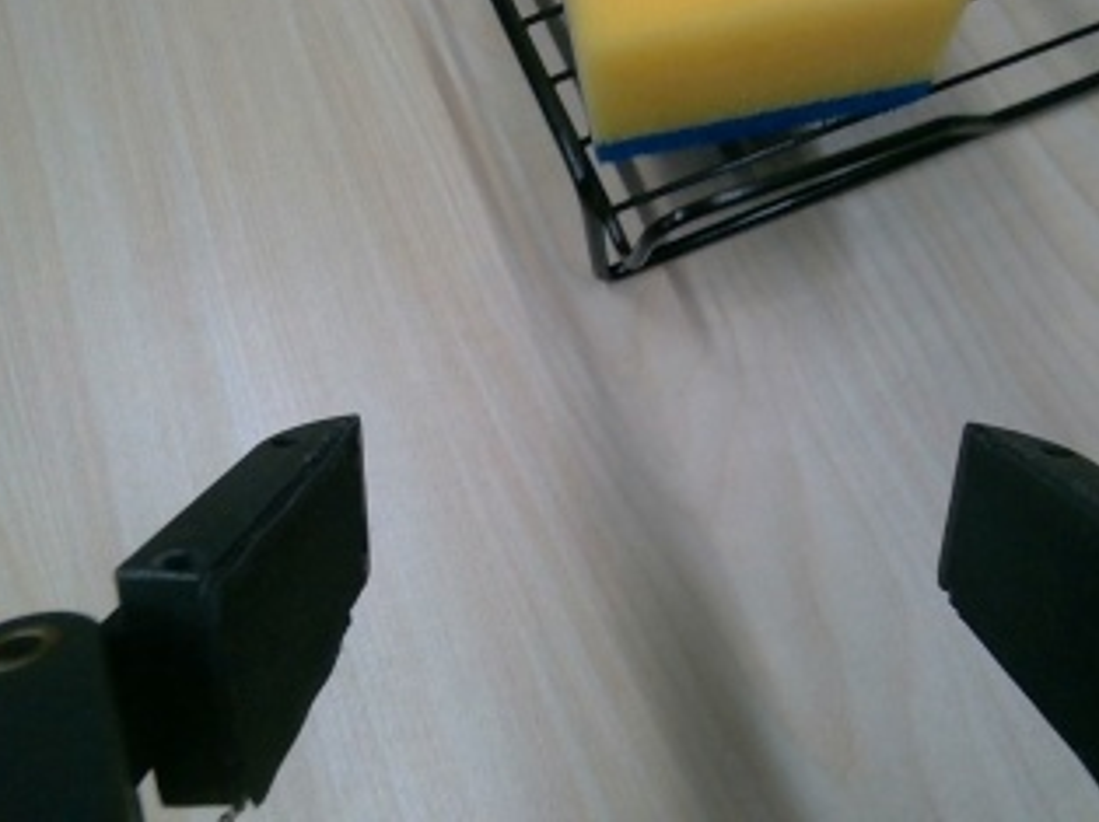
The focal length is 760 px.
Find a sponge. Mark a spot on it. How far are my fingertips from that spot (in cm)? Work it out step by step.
Where the fingertips would meet: at (639, 446), depth ≈ 11.2 cm
Sponge: at (719, 61), depth ≈ 13.5 cm
Forward = object depth - fingertip depth = 13.5 - 11.2 = 2.3 cm
Right of the fingertips ≈ 1.6 cm
Down from the fingertips ≈ -6.7 cm
Straight-line distance = √(forward² + right² + down²) = √(2.3² + 1.6² + (-6.7)²) = 7.3 cm
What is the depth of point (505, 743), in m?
0.161
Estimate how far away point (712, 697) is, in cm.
16.0
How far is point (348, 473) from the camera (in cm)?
8.5
